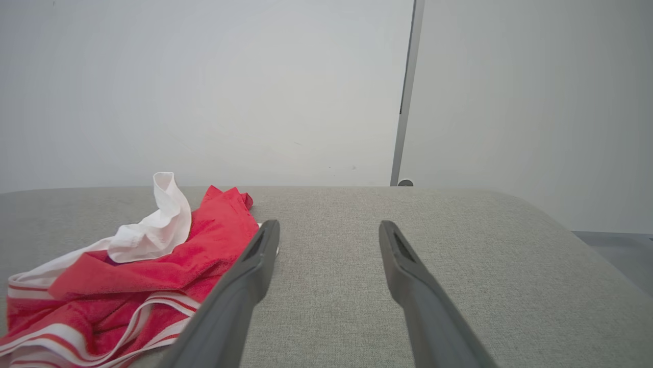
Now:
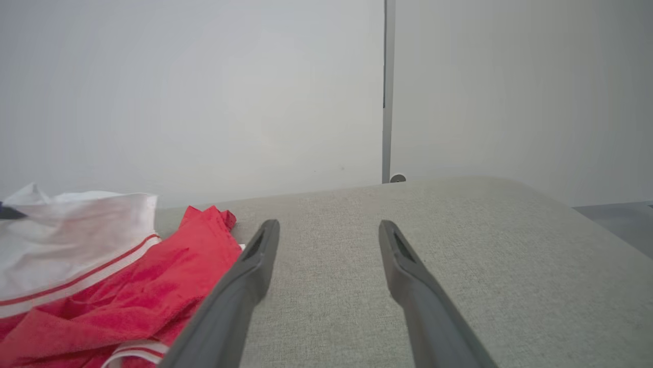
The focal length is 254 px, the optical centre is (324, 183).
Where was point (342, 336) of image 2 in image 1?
[341, 311]
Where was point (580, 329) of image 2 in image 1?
[554, 332]
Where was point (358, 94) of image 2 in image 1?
[377, 98]
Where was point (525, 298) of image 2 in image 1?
[508, 300]
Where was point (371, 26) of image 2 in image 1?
[397, 35]
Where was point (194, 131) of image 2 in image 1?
[217, 117]
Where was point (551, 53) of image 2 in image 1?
[569, 79]
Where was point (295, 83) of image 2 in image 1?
[317, 81]
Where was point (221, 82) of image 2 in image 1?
[248, 73]
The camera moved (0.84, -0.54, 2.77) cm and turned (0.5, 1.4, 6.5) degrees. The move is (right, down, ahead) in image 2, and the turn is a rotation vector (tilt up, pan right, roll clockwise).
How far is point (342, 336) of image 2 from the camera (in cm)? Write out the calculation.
Same point in image 1: (341, 311)
Lens distortion: small
With the camera's turn undone = (341, 311) rotated by (-0.5, -1.4, -6.5) degrees = (349, 311)
Disparity in y = 311 - 336 = -25 px
Pixels from centre = 311 - 183 = 128 px
Depth = (focal length × move down - pixels from centre × move ahead) / disparity = (254 × (-0.54) - 128 × 2.77) / (-25) = (-137.16 - 354.56) / (-25) = -491.72 / (-25) = 19.7 cm
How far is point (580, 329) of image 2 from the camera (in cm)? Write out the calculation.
Same point in image 1: (554, 332)
Lens distortion: too large to triangulate
Estimated depth ≈ 17.9 cm
